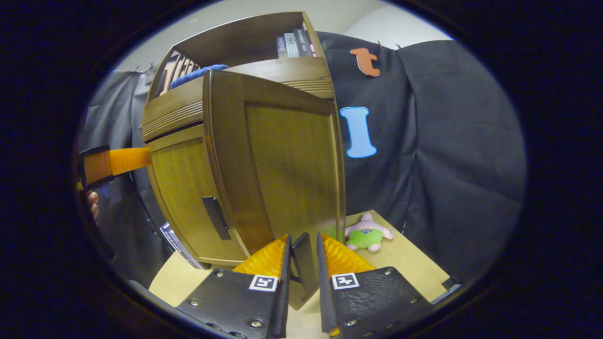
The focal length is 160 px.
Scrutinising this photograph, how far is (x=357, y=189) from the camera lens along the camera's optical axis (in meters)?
0.83

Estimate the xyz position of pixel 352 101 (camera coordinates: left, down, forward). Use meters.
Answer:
(-0.261, -0.425, 0.681)

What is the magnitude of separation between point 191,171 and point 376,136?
841 mm

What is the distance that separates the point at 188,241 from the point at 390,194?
1.10m

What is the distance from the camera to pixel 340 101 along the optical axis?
0.68 meters

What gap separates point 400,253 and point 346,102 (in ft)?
2.74

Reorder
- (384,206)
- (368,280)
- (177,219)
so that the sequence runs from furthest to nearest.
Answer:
(384,206), (177,219), (368,280)

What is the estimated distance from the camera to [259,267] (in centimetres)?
8.0

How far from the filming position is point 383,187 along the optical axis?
2.772 ft

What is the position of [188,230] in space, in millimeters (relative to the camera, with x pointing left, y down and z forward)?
(356, 202, 343)

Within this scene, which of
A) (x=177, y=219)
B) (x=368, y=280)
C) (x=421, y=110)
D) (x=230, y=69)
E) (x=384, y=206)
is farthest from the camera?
(x=384, y=206)

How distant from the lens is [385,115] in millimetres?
706

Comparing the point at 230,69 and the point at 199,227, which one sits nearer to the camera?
the point at 230,69

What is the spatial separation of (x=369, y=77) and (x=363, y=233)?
3.006ft

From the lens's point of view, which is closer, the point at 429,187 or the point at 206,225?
the point at 206,225

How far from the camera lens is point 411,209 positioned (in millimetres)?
898

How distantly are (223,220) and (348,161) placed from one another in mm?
663

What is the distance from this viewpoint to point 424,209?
0.78 meters

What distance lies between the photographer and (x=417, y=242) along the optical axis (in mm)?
814

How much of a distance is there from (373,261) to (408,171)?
70.0 centimetres

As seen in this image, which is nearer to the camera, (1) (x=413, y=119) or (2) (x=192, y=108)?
(2) (x=192, y=108)

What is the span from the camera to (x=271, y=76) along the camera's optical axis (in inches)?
10.02

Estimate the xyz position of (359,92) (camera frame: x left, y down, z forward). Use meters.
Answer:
(-0.311, -0.496, 0.668)
